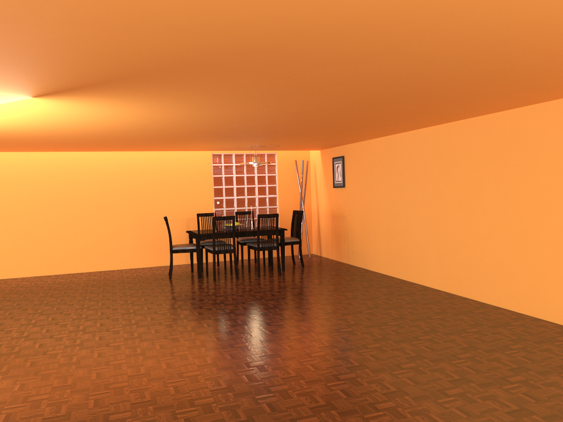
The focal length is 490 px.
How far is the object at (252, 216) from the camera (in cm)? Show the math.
Endpoints: (251, 207), (252, 228)
Physical size ≈ 29.7 cm
Size in the image = √((252 − 251)² + (228 − 207)²) = 21 px
Distance from the camera = focal length × physical size ÷ size in the image = 490 × 29.7 ÷ 21 = 693.0 cm
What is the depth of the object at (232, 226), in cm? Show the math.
Endpoints: (218, 228), (245, 227)
Physical size ≈ 37.4 cm
Size in the image = √((245 − 218)² + (228 − 227)²) = 27 px
Distance from the camera = focal length × physical size ÷ size in the image = 490 × 37.4 ÷ 27 = 678.7 cm
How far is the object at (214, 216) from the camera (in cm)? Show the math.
Endpoints: (215, 209), (212, 231)
Physical size ≈ 28.7 cm
Size in the image = √((215 − 212)² + (231 − 209)²) = 22 px
Distance from the camera = focal length × physical size ÷ size in the image = 490 × 28.7 ÷ 22 = 639.2 cm
